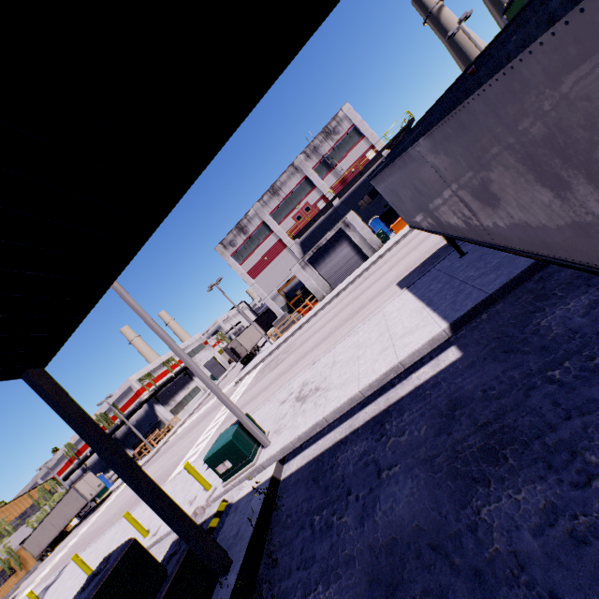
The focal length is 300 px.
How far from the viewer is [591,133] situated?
7.41 feet

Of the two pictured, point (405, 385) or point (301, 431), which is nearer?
point (405, 385)

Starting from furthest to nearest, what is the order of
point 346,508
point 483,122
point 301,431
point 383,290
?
point 383,290, point 301,431, point 346,508, point 483,122

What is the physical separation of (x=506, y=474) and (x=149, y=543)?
466 inches

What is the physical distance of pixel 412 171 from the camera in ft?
21.8

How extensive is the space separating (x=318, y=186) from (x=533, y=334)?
35945 mm

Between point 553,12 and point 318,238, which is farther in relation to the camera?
point 318,238

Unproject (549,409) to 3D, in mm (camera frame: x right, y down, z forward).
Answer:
(3504, 1539, 4191)

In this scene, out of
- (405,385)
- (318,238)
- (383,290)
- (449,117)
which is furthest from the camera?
(318,238)

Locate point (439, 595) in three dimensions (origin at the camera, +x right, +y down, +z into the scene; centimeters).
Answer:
(163, 346, 349)

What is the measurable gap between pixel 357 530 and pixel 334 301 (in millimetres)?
22064

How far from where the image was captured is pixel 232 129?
4293mm

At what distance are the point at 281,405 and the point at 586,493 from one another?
31.4ft

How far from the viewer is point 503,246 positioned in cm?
552

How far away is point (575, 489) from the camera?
3318 millimetres

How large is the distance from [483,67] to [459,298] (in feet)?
19.0

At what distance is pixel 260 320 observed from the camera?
162ft

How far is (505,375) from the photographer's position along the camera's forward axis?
5.20 metres

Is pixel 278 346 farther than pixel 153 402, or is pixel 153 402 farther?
pixel 153 402

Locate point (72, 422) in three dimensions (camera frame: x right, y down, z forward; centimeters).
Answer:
(-439, 238, 580)

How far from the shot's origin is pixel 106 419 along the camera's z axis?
5197 cm

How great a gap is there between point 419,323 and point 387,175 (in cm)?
445

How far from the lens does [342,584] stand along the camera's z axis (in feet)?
14.8
